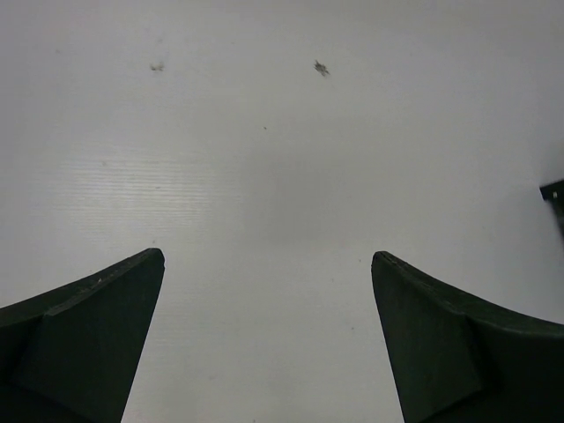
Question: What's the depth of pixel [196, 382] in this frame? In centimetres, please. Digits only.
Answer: 31.9

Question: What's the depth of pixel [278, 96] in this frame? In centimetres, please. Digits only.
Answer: 41.3

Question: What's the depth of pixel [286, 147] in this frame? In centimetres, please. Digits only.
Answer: 39.9

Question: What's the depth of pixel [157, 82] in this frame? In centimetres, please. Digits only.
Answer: 38.6

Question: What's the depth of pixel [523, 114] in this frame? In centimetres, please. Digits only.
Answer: 49.1

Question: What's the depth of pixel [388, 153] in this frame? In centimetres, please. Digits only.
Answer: 42.6

